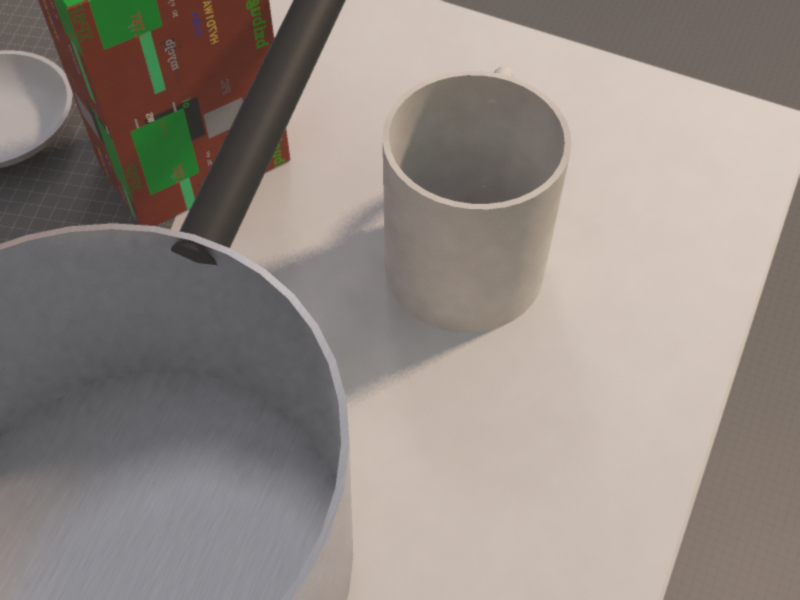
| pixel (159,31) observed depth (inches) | 17.9 |
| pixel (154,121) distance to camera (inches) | 19.4 |
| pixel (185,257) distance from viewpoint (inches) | 16.1 |
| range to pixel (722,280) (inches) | 20.8 |
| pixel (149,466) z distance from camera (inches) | 18.2 |
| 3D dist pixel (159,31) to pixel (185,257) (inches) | 4.7 |
